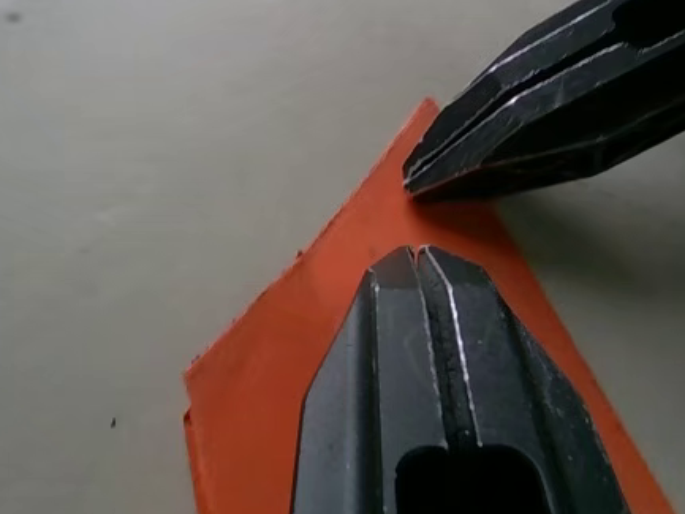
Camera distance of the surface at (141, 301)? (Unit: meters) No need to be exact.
Approximately 0.11 m.
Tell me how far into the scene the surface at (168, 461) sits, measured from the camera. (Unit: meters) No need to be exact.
Approximately 0.10 m.
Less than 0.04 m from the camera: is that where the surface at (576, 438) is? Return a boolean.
False
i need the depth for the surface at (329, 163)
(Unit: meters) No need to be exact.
Approximately 0.13 m.
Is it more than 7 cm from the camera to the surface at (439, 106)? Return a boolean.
True
